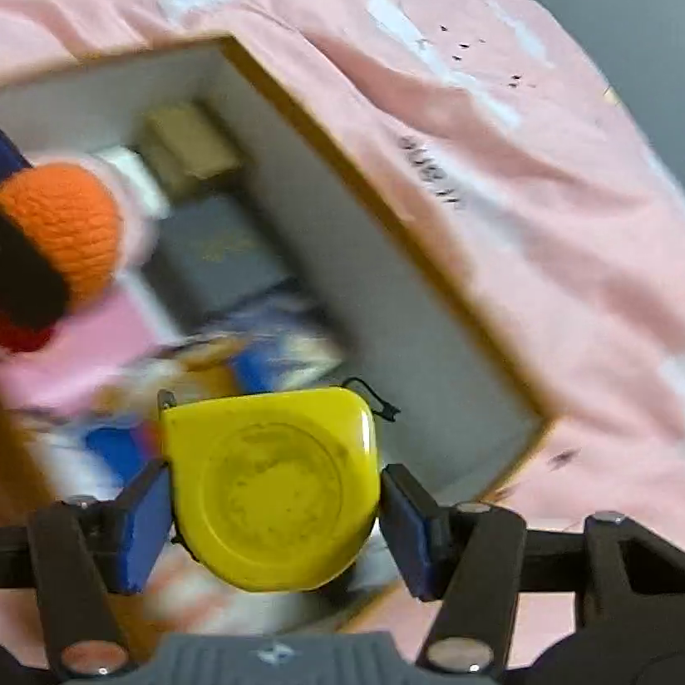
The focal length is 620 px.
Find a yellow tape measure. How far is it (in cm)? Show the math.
Position in the image: (278, 485)
Edge pixels: (263, 394), (289, 592)
Apparent span = sqrt((289 - 263)^2 + (592 - 394)^2) = 200 px
Actual span ≈ 4.3 cm
Depth = focal length * actual span / apparent span = 620 * 4.3 / 200 = 13.3 cm
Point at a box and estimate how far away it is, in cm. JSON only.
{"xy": [290, 102], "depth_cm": 33.8}
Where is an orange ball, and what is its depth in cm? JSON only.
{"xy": [61, 223], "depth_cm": 15.0}
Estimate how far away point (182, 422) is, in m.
0.132
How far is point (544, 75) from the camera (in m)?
0.830
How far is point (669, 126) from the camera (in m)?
1.522
